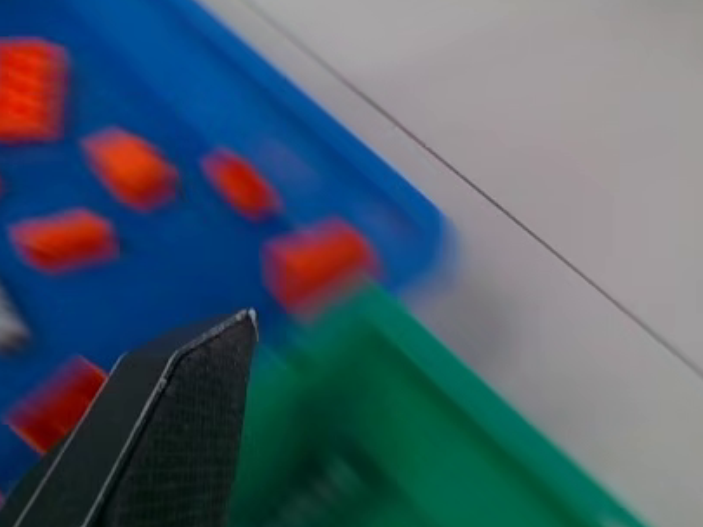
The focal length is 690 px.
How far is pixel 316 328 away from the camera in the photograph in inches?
7.76

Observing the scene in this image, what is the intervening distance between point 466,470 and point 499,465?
0.052 feet

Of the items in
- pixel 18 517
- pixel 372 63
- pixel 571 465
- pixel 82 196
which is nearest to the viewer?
pixel 18 517

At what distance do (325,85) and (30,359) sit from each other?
20.8 centimetres

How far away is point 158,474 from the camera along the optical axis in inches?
2.63

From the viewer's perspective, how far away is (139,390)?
0.233ft

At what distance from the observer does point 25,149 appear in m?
0.324

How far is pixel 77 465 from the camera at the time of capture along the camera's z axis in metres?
0.063

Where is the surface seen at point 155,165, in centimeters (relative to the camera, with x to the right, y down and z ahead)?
(-8.6, -4.3, 30.8)

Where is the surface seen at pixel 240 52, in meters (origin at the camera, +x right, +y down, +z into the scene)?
(-0.046, -0.089, 0.293)

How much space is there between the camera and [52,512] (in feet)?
0.192

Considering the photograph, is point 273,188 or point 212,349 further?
point 273,188

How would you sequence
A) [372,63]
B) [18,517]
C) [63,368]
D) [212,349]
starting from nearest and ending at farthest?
[18,517] < [212,349] < [63,368] < [372,63]

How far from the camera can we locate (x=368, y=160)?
0.260 meters

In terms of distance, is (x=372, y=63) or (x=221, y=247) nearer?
(x=221, y=247)

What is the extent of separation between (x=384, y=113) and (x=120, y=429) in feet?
1.055

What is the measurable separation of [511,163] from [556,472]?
0.701 feet

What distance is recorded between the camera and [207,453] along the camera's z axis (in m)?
0.079

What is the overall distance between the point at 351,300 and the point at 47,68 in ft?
0.782

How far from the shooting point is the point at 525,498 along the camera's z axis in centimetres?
18.0

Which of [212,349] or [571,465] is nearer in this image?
[212,349]

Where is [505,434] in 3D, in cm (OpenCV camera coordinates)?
(4.1, 4.5, 17.7)
